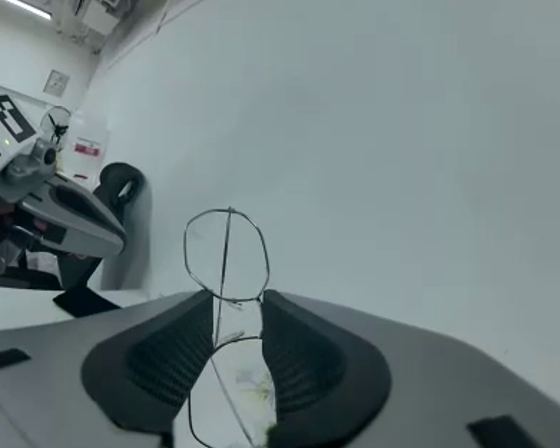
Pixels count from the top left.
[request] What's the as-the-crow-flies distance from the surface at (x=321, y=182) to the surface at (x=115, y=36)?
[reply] About 4.008 meters
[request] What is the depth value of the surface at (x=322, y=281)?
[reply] About 0.365 meters
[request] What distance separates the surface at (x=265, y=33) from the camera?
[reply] About 0.471 meters
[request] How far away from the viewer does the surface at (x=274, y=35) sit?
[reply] About 0.455 meters
